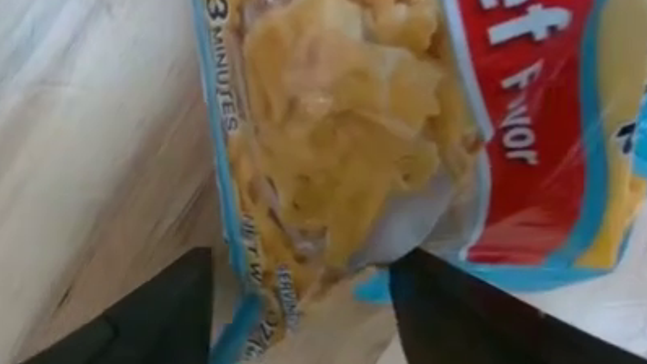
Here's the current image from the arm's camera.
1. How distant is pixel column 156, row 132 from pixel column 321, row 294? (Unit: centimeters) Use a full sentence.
As the crow flies, pixel column 321, row 294 to pixel column 156, row 132 is 4.7 cm.
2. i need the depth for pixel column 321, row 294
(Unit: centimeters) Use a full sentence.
Pixel column 321, row 294 lies at roughly 9.2 cm from the camera.
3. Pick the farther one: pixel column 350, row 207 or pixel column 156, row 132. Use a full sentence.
Of pixel column 350, row 207 and pixel column 156, row 132, the one with the larger depth is pixel column 156, row 132.
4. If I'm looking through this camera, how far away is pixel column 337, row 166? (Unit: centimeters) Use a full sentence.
Along the camera's viewing axis, pixel column 337, row 166 is 7.7 cm out.
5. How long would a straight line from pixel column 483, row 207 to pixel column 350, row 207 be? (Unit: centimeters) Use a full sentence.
The actual distance between pixel column 483, row 207 and pixel column 350, row 207 is close to 2.2 cm.
